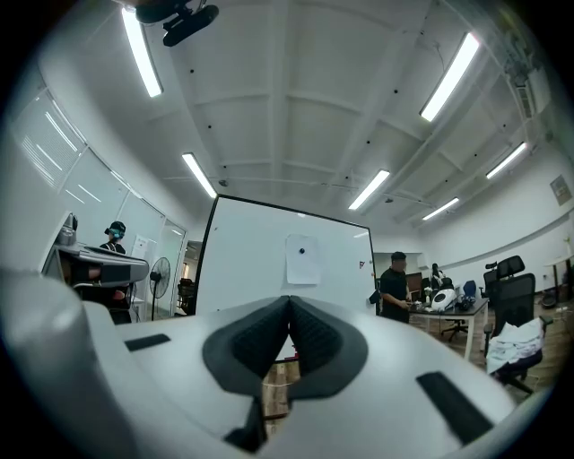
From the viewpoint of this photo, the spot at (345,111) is 1.90 metres away.
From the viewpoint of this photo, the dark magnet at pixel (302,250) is 0.84 metres away.
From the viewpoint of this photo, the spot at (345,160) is 2.81 metres away.
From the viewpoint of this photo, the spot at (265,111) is 2.00 metres away.
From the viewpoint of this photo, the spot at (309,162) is 3.18 metres away.
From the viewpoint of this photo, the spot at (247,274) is 0.69 metres away.
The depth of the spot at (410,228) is 4.77 metres.
